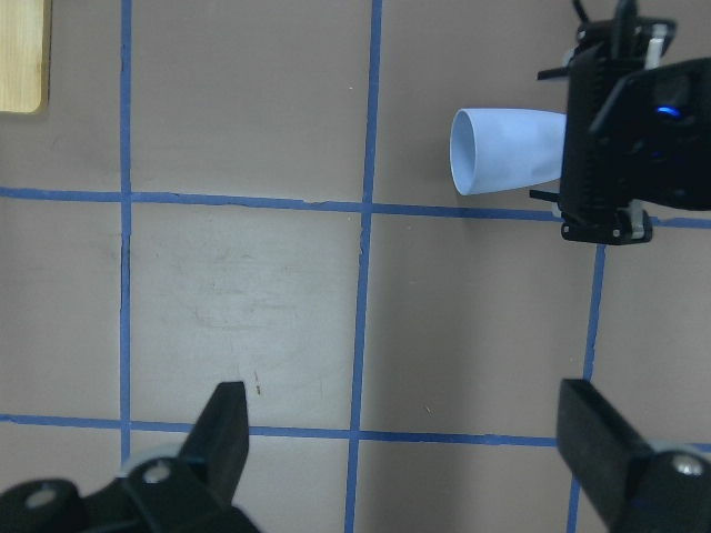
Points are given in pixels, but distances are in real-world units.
1. distance point x=580, y=432 and point x=329, y=89
Just about 0.436 m.
2. Quick one: depth of point x=327, y=438?
0.544 m, roughly.
3. What's the depth to point x=260, y=185?
Maybe 0.511 m.
4. Which is closest to the camera between point x=580, y=432 and point x=329, y=89?
Pretty sure it's point x=580, y=432.
5. Which of point x=17, y=97 and point x=227, y=445 is at the greater distance from the camera?
Point x=17, y=97 is further.
6. Measure how far point x=327, y=438 and point x=260, y=185 are from each other.
0.269 m or so.
7. Say the depth of point x=23, y=429.
0.539 m from the camera.
